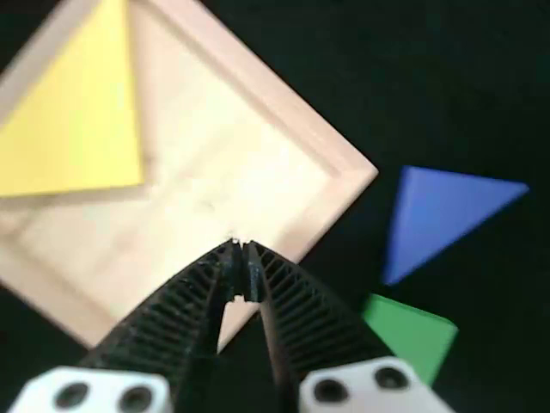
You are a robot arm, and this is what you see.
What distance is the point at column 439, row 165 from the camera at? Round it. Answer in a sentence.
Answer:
Measured from the camera, the point at column 439, row 165 is 6 inches away.
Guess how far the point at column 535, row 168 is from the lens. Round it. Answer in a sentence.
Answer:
The point at column 535, row 168 has a depth from the camera of 6 inches.
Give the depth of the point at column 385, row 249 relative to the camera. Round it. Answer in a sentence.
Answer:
In this image, the depth of the point at column 385, row 249 is roughly 6 inches.
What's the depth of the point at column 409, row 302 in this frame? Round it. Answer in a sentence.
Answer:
The photo places the point at column 409, row 302 at a depth of 6 inches.
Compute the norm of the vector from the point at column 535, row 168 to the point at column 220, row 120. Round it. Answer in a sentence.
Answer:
The vector from the point at column 535, row 168 to the point at column 220, row 120 has a length of 5 inches.
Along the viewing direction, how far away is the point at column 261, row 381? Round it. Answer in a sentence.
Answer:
The range from the camera to the point at column 261, row 381 is 6 inches.
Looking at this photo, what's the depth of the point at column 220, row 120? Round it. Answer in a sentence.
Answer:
The estimated depth of the point at column 220, row 120 from the camera is 6 inches.
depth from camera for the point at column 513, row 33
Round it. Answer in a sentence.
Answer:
The point at column 513, row 33 appears at a camera distance of 6 inches.
